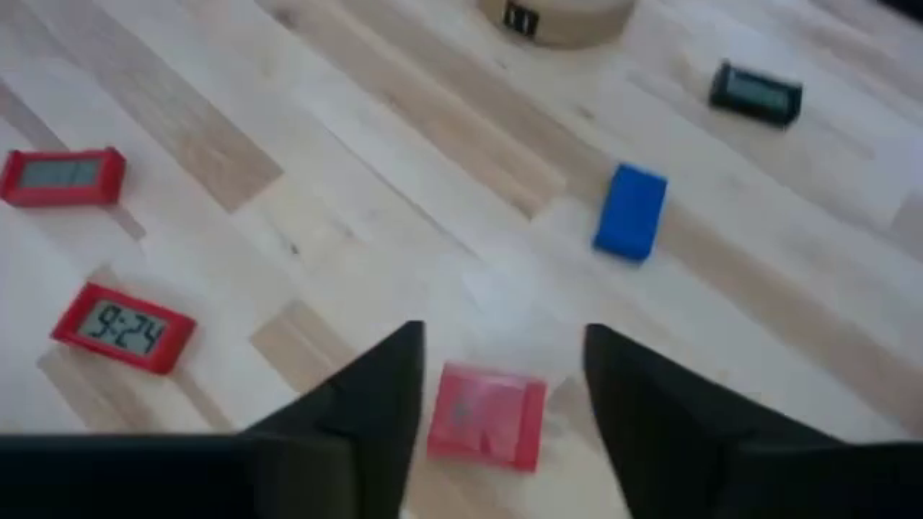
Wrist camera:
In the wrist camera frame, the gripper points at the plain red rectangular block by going down.
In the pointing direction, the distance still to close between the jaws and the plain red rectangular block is 99 millimeters.
